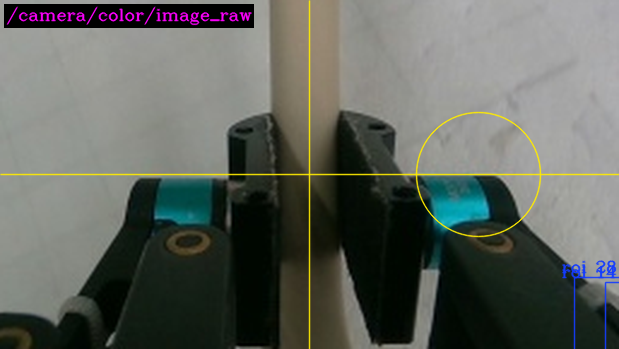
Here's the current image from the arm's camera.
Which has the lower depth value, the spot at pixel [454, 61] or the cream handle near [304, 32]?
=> The cream handle near [304, 32].
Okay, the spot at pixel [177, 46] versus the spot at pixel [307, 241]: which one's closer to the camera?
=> The spot at pixel [307, 241].
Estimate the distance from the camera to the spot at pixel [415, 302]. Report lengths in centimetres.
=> 8.3 centimeters.
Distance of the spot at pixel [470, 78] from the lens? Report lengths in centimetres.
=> 16.1 centimeters.
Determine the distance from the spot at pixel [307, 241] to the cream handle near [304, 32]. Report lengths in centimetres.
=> 4.1 centimeters.
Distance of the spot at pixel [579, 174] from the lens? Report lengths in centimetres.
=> 15.4 centimeters.
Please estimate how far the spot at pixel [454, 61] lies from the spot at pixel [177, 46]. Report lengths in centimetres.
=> 8.6 centimeters.
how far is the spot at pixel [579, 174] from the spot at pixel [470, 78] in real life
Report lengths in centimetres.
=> 4.0 centimeters.
